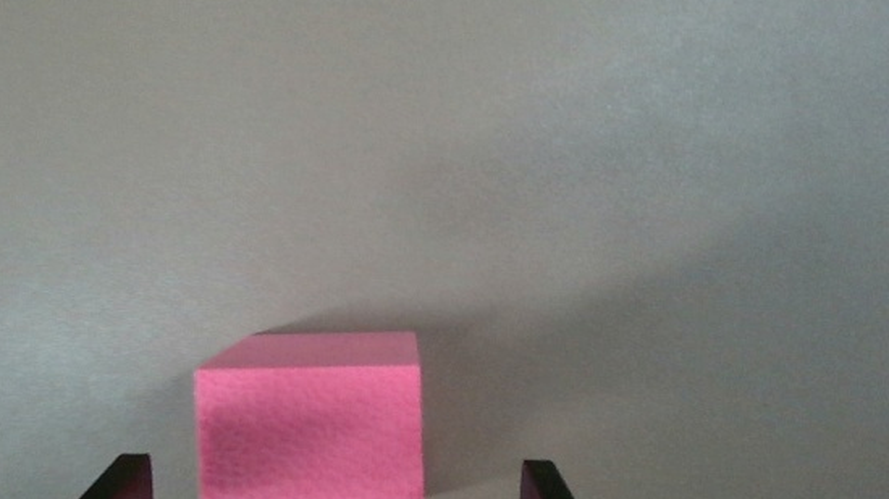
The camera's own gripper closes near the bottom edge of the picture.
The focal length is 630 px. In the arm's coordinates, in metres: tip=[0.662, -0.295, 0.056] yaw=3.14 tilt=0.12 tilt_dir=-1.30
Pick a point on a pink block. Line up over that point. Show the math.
Pink block: at (312, 459)
Going straight down, the gripper lands at: (337, 490)
Error right in the picture ~ -0.007 m
Error up in the picture ~ 0.009 m
Picture right, in the arm's axes = (cos(yaw), sin(yaw)) = (cos(3.14), sin(3.14)) = (-1.000, 0.002)
Picture up, in the arm's axes = (-sin(yaw), cos(yaw)) = (-0.002, -1.000)
Move = error right * picture right + error up * picture up = -0.007 * (-1.000, 0.002) + 0.009 * (-0.002, -1.000) = (0.007, -0.009) m
Target = tip + move = (0.662, -0.295) + (0.007, -0.009) = (0.669, -0.304) m
Distance to move = sqrt(0.007**2 + (-0.009)**2) = 0.011 m
Lined up before the move (within 0.02 m)? 0.011 < 0.02, so yes
